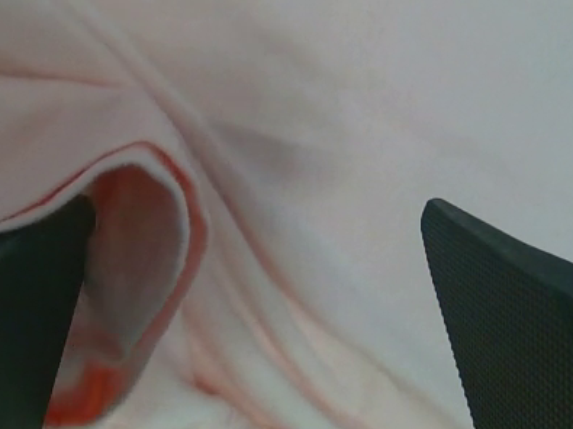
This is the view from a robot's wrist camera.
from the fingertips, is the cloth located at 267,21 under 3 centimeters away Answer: no
